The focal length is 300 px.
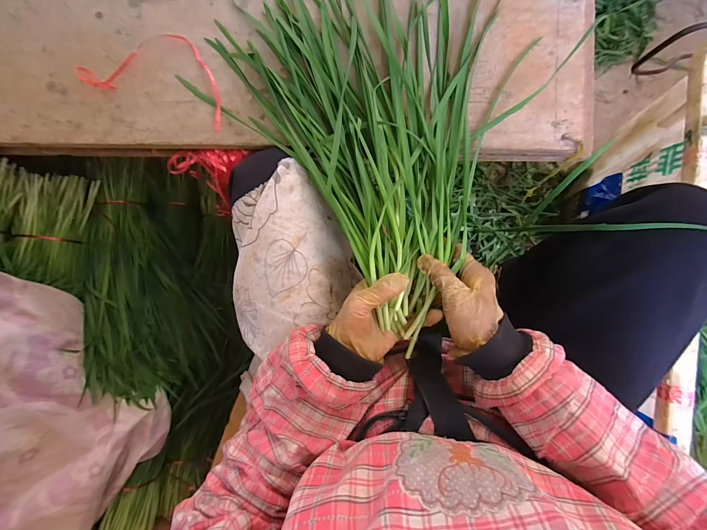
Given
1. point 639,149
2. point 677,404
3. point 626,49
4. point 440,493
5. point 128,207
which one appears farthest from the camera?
point 626,49

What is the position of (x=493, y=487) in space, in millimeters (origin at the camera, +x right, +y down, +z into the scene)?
(96, 153, 204)

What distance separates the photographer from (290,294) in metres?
0.34

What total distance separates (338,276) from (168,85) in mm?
335

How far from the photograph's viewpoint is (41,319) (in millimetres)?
457

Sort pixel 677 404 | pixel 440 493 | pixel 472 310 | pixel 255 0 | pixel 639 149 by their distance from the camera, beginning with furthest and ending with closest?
1. pixel 639 149
2. pixel 255 0
3. pixel 677 404
4. pixel 472 310
5. pixel 440 493

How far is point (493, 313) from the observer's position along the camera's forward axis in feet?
0.93

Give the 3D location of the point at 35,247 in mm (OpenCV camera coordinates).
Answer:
(-522, -29, 489)

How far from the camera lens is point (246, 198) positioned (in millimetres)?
330

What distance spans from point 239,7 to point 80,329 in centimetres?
56.4

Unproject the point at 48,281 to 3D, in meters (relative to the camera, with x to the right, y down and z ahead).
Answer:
(-0.504, 0.028, 0.492)

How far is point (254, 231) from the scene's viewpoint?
1.076ft

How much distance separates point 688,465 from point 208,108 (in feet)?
1.96

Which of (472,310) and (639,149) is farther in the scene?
(639,149)

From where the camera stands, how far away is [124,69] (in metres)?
0.40

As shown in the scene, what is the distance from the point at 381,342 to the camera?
0.32 metres

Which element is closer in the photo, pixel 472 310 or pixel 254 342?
pixel 472 310

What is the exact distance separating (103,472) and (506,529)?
572 millimetres

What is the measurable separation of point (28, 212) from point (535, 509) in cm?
75.4

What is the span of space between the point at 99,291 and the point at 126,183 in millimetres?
211

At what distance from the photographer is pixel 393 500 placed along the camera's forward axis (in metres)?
0.21

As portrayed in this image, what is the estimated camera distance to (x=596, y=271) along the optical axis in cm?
33.4

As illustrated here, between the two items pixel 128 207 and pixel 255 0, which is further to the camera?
pixel 128 207
